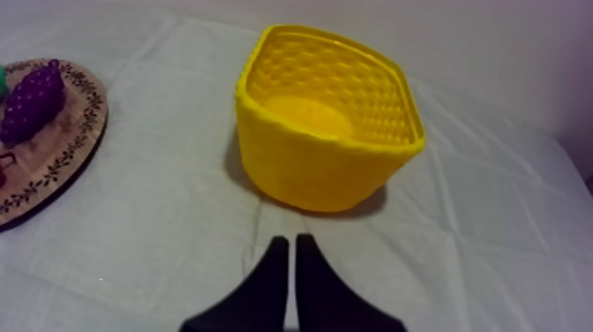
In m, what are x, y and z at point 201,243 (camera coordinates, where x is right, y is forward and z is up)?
(-0.093, 0.289, -0.067)

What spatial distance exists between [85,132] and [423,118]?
1.618 feet

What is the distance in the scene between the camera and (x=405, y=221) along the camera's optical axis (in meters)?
0.375

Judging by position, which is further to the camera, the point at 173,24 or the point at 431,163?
the point at 173,24

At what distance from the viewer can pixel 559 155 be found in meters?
0.650

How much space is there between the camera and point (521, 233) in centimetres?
41.9

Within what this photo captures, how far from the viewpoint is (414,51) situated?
0.628 meters

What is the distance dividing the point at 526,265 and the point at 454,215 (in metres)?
0.131

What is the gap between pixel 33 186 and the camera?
255 mm

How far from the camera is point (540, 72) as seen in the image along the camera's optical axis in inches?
24.74

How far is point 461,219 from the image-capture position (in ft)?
1.322

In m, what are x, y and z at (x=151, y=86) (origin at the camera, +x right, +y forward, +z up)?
(-0.207, 0.416, 0.107)

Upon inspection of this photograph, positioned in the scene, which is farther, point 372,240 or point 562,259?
point 562,259

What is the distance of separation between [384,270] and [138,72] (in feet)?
1.333

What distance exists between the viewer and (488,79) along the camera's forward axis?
2.138ft

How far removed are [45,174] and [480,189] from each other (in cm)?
55.1

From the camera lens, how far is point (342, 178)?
0.973 feet

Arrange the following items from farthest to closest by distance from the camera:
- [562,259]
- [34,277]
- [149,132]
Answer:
[562,259]
[149,132]
[34,277]

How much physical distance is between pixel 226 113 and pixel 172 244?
194mm

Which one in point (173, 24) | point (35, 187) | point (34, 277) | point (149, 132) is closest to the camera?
point (34, 277)

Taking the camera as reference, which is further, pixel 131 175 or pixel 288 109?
pixel 288 109

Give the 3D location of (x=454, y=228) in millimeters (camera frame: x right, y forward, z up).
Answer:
(182, 388, -75)

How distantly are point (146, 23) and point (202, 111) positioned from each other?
27.8cm
